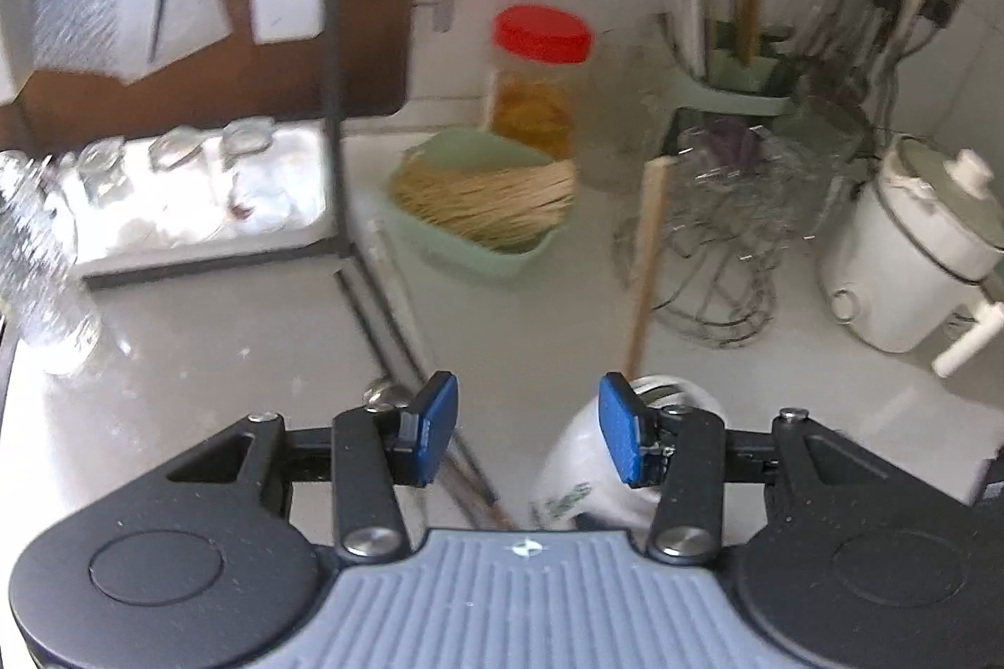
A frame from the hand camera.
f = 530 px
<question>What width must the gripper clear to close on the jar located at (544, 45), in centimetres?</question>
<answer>7.8 centimetres</answer>
